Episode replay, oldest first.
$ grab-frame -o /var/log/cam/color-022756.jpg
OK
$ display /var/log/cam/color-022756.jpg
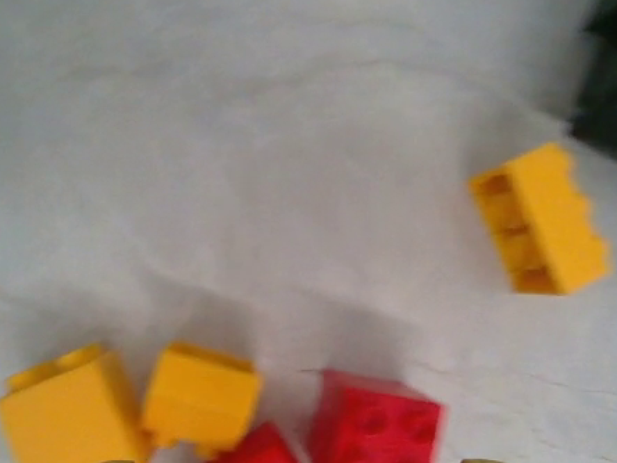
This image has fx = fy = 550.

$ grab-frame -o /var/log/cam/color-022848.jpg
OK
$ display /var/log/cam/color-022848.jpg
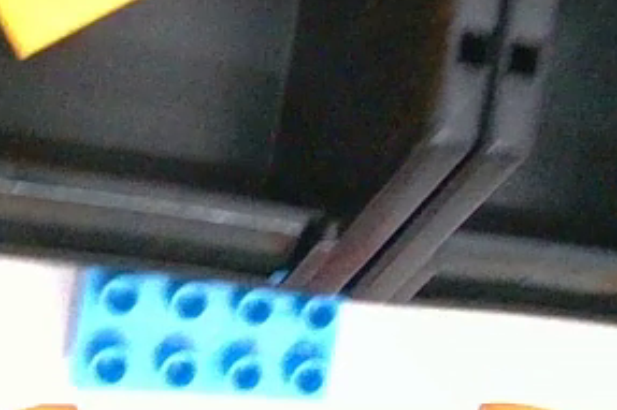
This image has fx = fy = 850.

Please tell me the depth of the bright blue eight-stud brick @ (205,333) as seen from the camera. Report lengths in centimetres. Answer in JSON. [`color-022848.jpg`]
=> {"answer_cm": 19.7}
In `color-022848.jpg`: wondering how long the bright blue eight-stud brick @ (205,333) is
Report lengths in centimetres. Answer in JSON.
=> {"answer_cm": 6.4}
